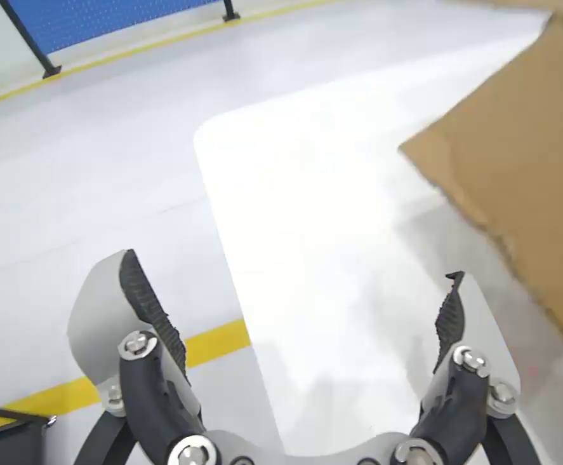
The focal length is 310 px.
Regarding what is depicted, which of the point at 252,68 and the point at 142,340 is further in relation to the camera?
the point at 252,68

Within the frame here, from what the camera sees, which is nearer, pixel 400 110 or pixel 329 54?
pixel 400 110

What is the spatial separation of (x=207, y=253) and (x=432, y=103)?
3.145 ft

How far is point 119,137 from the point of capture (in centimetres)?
172.8

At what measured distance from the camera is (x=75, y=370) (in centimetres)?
101.3

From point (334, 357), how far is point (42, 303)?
4.500 ft

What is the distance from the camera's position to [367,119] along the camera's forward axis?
39.8 cm

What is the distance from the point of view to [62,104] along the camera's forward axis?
6.690ft

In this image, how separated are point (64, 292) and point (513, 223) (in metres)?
1.439

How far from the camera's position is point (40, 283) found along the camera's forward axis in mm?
1237

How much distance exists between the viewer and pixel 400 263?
264mm

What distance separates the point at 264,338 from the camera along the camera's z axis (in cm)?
23.8

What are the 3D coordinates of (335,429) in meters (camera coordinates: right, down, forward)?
(0.036, 0.133, 0.191)

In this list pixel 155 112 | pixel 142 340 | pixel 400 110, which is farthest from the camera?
pixel 155 112

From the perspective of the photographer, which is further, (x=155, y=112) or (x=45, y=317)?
(x=155, y=112)

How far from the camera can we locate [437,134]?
0.194 metres

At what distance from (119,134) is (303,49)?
1.245 m

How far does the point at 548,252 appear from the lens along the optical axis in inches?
5.53

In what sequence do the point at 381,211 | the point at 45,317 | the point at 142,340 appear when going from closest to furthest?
the point at 142,340 < the point at 381,211 < the point at 45,317

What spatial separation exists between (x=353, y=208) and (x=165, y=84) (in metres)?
2.067

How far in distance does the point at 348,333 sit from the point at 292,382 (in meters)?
0.057

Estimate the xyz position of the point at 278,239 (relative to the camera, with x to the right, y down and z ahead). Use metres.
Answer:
(-0.003, 0.007, 0.297)

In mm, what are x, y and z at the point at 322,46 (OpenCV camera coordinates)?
(264, -1208, 2042)
